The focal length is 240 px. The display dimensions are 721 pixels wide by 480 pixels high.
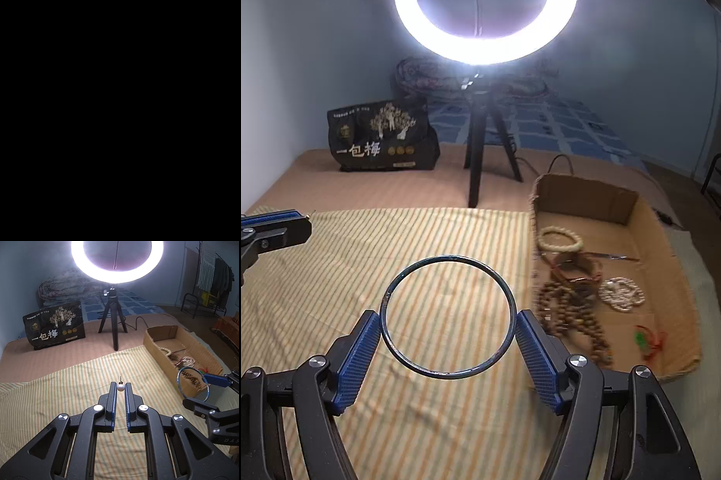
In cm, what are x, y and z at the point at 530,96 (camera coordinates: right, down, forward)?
(24.2, -64.4, 93.2)

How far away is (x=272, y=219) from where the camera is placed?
101 millimetres

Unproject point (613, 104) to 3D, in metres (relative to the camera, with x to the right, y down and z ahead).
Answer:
(0.912, -0.893, 1.227)

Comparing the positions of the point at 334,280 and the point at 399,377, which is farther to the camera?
the point at 334,280

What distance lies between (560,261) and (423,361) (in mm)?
182

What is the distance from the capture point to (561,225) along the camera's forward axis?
320 millimetres

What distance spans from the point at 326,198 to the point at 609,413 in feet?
1.74

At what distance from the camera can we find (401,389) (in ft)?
0.55

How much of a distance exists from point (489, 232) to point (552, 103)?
105.8 centimetres

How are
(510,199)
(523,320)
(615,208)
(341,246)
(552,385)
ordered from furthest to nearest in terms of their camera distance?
(510,199) → (615,208) → (341,246) → (523,320) → (552,385)

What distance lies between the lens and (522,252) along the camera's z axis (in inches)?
11.39

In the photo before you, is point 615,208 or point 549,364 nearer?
point 549,364

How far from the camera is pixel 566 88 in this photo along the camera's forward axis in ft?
4.03

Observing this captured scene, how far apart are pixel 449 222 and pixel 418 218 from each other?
0.148ft

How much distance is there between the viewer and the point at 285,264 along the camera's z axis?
0.26 meters

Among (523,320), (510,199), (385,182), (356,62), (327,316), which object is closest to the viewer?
(523,320)

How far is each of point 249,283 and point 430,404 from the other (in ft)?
1.05

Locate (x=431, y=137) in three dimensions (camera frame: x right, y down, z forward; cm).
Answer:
(-8.9, -19.7, 42.1)

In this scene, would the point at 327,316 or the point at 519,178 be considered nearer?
the point at 327,316

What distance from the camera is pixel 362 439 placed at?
12.9cm

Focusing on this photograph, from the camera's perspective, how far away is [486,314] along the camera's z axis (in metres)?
0.23

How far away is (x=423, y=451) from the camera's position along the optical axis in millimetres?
130

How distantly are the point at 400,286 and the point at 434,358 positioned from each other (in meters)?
0.09
